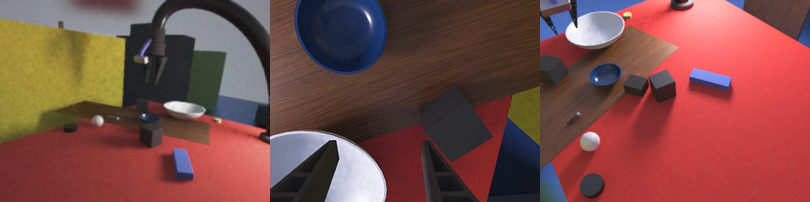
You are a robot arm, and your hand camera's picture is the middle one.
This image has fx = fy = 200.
> my fingertips and the cube: how far apart? (in mm) A rough figure will do.
approx. 133 millimeters
> Can you tell how far the bowl at column 341, row 28 is from the camera? (in mm) A rough figure will do.
approx. 220 millimeters
> How far does the bowl at column 341, row 28 sit to either side of the jaws? (in mm) A rough figure will do.
left by 54 millimeters
> Estimate the vertical offset, in the gripper's own frame, from the end-effector axis to the bowl at column 341, row 28. (in mm) A rough figure will do.
up by 50 millimeters
